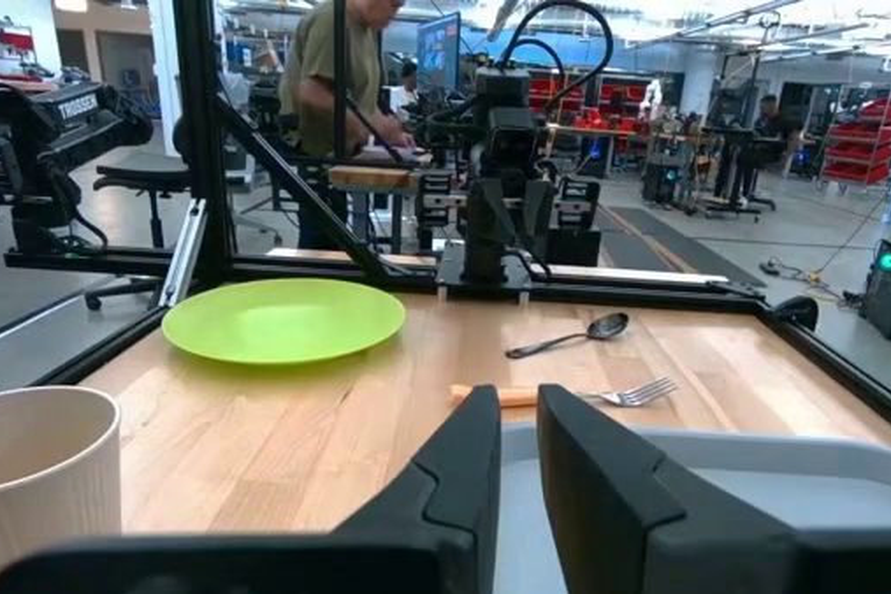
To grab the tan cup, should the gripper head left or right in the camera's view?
left
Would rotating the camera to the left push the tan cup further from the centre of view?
no
